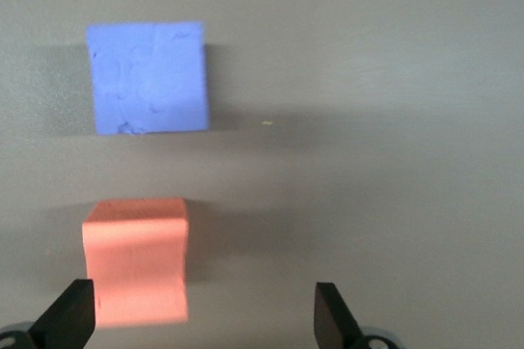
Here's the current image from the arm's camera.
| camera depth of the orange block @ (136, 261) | 21.5 centimeters |
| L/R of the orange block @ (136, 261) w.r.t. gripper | Left |
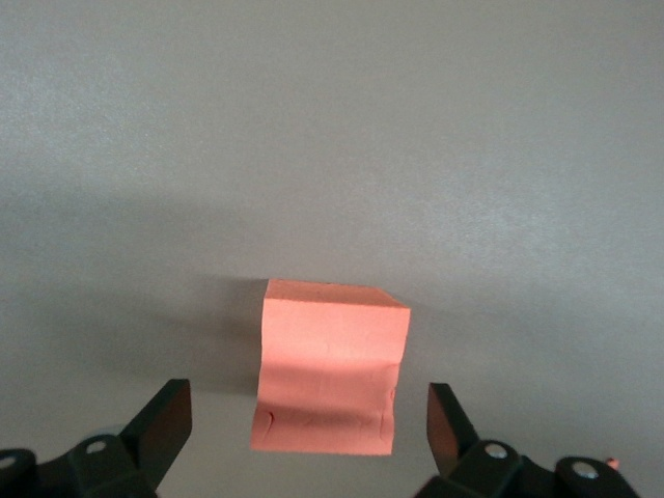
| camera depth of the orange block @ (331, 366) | 15.9 centimeters |
